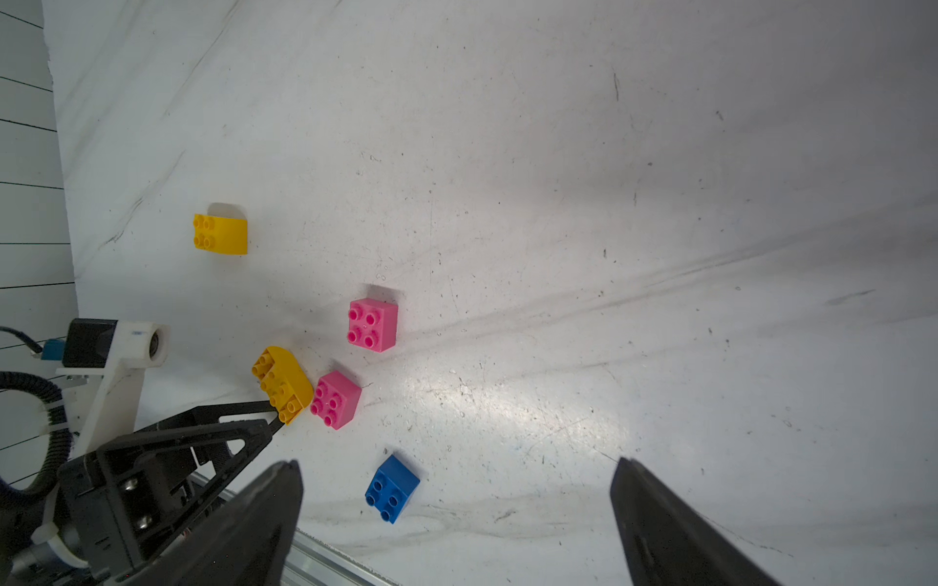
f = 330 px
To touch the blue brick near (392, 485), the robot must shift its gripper 2.0 inches to the left, 6.0 inches down and 4.1 inches forward.
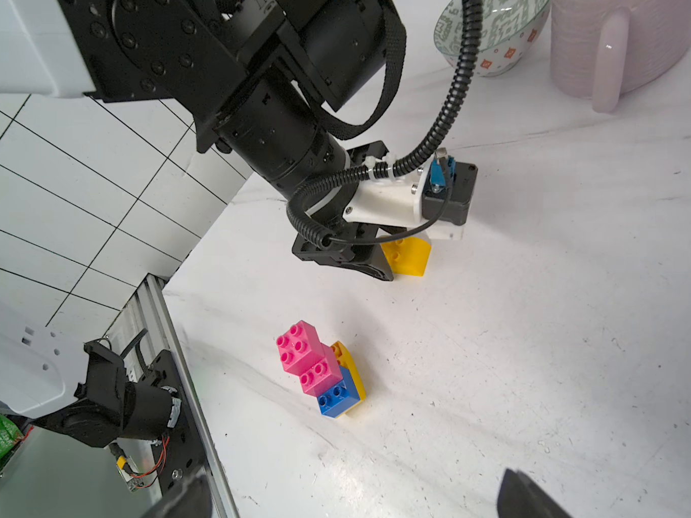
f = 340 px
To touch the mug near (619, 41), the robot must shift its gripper 7.6 inches to the right, 5.3 inches up and 9.3 inches forward.
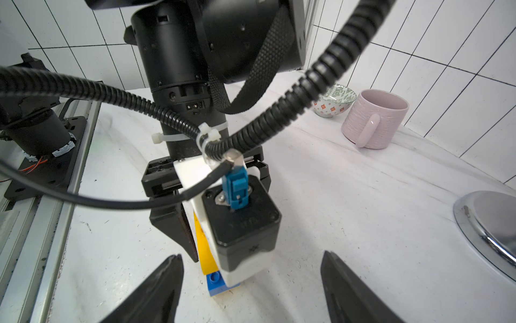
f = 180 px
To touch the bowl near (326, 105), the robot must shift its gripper 6.9 inches to the right, 0.3 inches up and 14.6 inches forward.
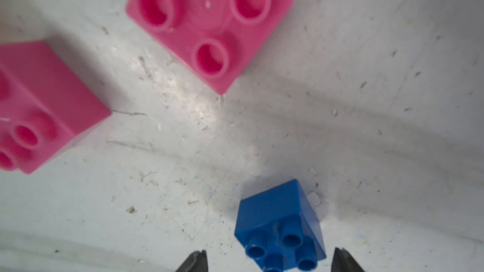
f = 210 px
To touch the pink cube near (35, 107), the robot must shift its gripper 2.9 inches to the left, 2.7 inches up and 0.0 inches forward.
